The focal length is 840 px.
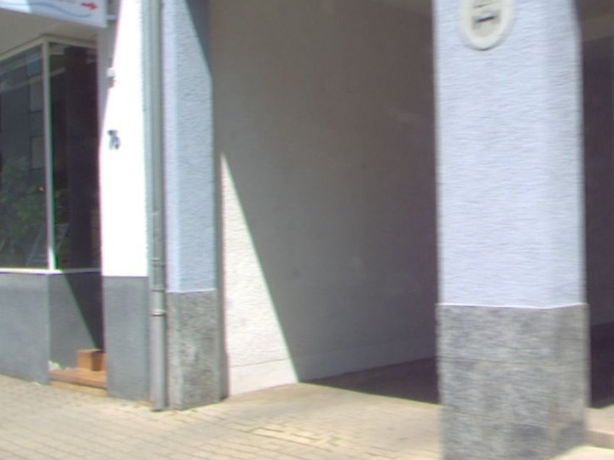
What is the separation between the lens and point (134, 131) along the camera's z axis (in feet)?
26.1

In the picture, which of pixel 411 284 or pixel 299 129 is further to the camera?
pixel 411 284

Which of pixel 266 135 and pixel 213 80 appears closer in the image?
pixel 213 80

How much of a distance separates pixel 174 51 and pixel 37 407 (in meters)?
3.25

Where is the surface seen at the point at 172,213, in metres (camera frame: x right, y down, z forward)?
(-1.09, -0.13, 7.53)

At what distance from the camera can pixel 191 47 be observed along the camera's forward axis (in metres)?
7.56

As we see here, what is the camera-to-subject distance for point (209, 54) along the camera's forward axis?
765 centimetres

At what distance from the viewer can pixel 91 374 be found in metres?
8.73

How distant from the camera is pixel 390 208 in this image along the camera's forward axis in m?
9.52

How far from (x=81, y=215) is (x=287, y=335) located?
279 centimetres

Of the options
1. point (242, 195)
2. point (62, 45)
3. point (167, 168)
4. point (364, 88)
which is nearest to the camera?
point (167, 168)

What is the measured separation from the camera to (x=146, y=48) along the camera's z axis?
26.0 feet

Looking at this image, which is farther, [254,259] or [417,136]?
[417,136]

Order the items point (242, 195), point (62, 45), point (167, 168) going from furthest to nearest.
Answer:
point (62, 45)
point (242, 195)
point (167, 168)

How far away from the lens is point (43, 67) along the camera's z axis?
31.9 feet

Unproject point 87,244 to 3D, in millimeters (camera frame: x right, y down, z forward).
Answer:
(-2287, 162, 9697)

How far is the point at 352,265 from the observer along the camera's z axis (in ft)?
29.9

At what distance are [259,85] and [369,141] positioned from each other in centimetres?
155

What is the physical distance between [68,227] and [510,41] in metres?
6.46

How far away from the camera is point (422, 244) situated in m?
9.88

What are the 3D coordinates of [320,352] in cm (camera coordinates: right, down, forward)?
(16, 121, 875)

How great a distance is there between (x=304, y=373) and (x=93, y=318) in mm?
2431

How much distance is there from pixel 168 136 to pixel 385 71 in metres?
2.96
